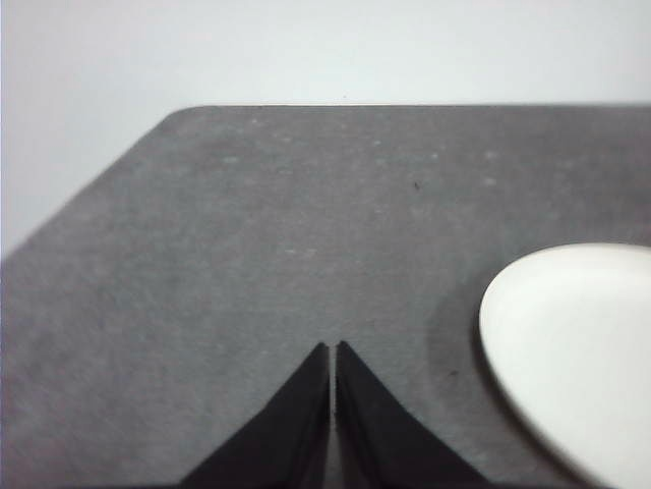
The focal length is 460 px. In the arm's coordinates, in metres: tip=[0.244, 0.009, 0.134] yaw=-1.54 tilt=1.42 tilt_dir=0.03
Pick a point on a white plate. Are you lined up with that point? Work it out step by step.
White plate: at (576, 351)
Spot straight below the gripper: below the image
Offset right in the image ≈ 0.145 m
Offset up in the image ≈ 0.120 m
Image right, in the arm's axes = (cos(yaw), sin(yaw)) = (cos(-1.54), sin(-1.54)) = (0.031, -1.000)
Image up, in the arm's axes = (-sin(yaw), cos(yaw)) = (1.000, 0.031)
Move = offset right × image right + offset up × image up = 0.145 × (0.031, -1.000) + 0.120 × (1.000, 0.031) = (0.124, -0.141) m
New position = tip + move = (0.244, 0.009) + (0.124, -0.141) = (0.368, -0.132) m
Length of the move = √(0.124² + (-0.141)²) = 0.188 m
Lined up (within 0.02 m)? 0.188 ≥ 0.02, so no
